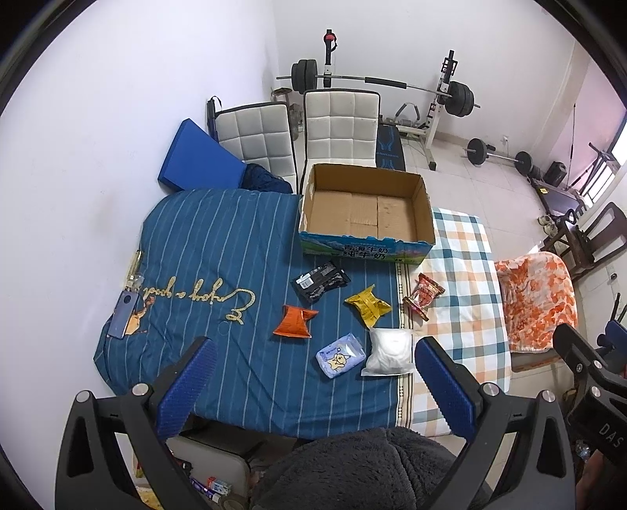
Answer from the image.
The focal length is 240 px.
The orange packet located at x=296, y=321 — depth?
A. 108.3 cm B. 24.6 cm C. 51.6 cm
C
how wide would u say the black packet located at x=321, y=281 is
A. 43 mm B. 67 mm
B
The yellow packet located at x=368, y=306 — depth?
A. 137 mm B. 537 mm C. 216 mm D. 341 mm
B
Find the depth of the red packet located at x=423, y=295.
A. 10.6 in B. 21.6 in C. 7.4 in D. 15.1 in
B
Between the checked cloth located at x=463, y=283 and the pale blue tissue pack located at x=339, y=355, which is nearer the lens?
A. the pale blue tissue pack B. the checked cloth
A
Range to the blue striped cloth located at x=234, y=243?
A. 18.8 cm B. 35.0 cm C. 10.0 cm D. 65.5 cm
D
